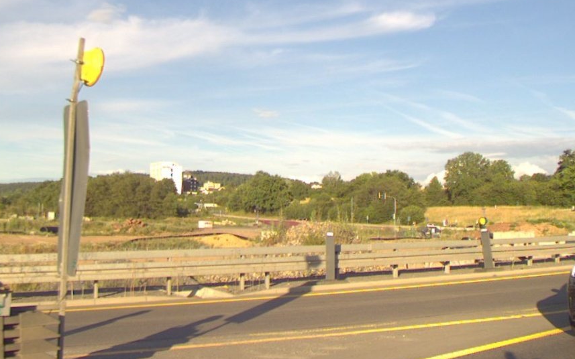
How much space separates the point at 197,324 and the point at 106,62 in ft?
15.8

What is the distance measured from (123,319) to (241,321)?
185cm

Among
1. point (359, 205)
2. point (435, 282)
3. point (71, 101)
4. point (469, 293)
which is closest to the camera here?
point (71, 101)

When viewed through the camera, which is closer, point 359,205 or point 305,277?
point 305,277

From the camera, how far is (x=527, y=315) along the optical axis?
34.7 feet

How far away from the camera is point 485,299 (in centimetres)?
1269

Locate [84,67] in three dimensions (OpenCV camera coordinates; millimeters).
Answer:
(-1807, -957, 5833)

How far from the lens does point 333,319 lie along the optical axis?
33.2 feet

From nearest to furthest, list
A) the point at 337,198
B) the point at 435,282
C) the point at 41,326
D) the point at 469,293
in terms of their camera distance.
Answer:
the point at 41,326, the point at 469,293, the point at 435,282, the point at 337,198

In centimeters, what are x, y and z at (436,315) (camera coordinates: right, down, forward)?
(231, 204, 1050)

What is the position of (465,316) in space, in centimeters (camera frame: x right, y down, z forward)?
(271, 203, 1033)

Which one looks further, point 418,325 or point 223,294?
point 223,294

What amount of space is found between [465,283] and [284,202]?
879 cm

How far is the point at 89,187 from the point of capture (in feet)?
18.6

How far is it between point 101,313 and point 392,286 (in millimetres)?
7007

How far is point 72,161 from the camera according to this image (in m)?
5.83

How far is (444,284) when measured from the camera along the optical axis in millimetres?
15525

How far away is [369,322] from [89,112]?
5.65 metres

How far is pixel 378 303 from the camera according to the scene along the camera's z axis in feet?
39.6

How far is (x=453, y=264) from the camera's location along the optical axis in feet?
66.7

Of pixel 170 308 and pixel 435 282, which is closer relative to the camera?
pixel 170 308

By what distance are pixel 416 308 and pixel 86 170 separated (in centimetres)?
722

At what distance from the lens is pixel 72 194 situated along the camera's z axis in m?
5.80
